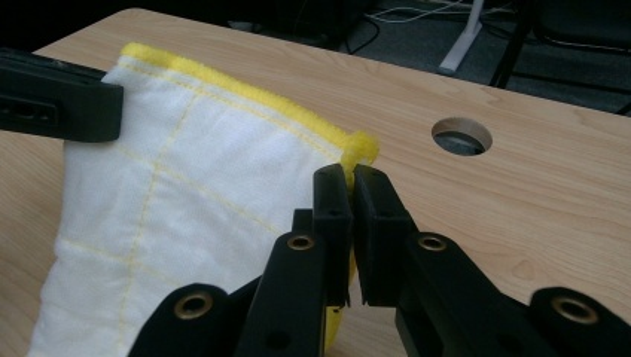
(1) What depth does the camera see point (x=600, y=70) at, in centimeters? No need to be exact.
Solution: 134cm
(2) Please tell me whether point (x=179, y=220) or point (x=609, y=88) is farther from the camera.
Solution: Point (x=609, y=88)
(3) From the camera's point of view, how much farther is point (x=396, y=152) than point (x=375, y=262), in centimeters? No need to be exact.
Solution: 20cm
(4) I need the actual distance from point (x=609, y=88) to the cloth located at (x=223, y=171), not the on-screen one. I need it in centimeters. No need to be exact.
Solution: 134cm
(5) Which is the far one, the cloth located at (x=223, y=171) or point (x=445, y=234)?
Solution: Point (x=445, y=234)
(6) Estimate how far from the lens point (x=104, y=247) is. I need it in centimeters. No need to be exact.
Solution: 14cm
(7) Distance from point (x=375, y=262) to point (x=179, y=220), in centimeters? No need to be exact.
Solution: 9cm
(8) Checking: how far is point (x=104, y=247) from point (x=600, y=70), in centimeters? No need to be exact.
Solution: 182cm
